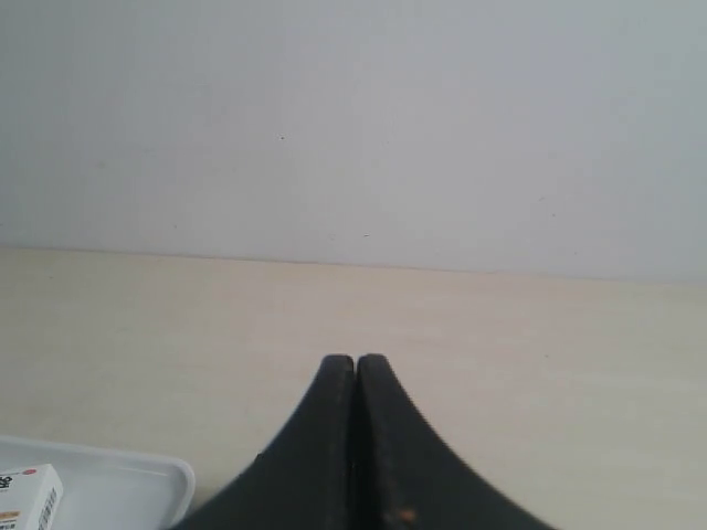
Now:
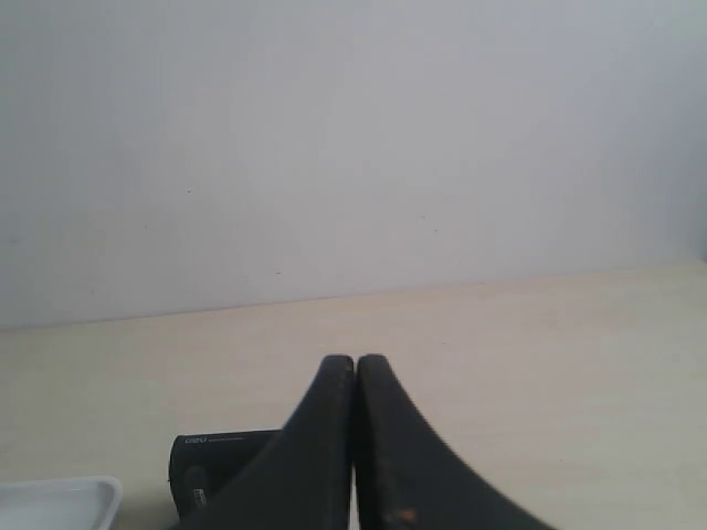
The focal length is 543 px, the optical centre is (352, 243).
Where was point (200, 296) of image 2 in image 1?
[283, 247]
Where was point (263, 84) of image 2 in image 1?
[381, 26]
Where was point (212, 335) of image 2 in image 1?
[293, 295]
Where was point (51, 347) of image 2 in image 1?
[134, 280]
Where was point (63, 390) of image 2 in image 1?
[143, 336]
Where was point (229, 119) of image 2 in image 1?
[336, 64]
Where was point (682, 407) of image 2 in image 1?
out of view
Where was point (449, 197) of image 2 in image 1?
[578, 181]
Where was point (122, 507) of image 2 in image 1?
[194, 497]
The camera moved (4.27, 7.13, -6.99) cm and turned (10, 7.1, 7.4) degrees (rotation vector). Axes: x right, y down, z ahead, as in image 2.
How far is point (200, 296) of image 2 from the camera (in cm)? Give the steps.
Match in image 1: (283, 247)
Lens distortion: small
With the camera's turn undone = (283, 247) rotated by (-10, -7.1, -7.4) degrees = (219, 358)
Shift in y = 358 - 296 = 62 px
Pixels from centre = 358 - 243 = 115 px
Depth = (focal length * move down - pixels from centre * move ahead) / shift = (543 * 7.13 - 115 * (-6.99)) / 62 = (3871.59 - (-803.85)) / 62 = 4675.44 / 62 = 75.4 cm
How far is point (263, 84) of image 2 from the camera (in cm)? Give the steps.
Match in image 1: (381, 26)
Lens distortion: small
With the camera's turn undone = (381, 26) rotated by (-10, -7.1, -7.4) degrees = (293, 131)
Shift in y = 131 - 84 = 47 px
Pixels from centre = 131 - 243 = -112 px
Depth = (focal length * move down - pixels from centre * move ahead) / shift = (543 * 7.13 - (-112) * (-6.99)) / 47 = (3871.59 - 782.88) / 47 = 3088.71 / 47 = 65.7 cm
